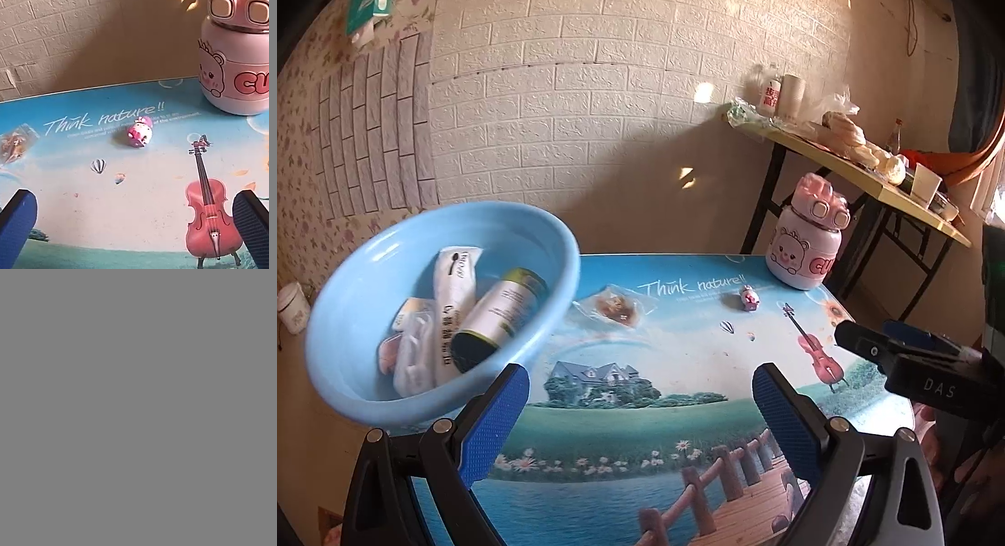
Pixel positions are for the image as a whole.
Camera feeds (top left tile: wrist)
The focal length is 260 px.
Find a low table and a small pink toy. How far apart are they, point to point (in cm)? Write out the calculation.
Low table: at (91, 209), depth ≈ 22.2 cm
Small pink toy: at (140, 134), depth ≈ 26.4 cm
Difference in the image plane ≈ 8.0 cm
Depth difference = 26.4 - 22.2 = 4.2 cm
Distance = √(difference in the image plane² + depth difference²) = √(8.0² + 4.2²) = 9.0 cm
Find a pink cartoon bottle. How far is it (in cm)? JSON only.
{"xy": [243, 51], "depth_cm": 22.8}
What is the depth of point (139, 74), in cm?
94.7
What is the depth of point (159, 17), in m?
0.795
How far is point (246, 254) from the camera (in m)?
0.165
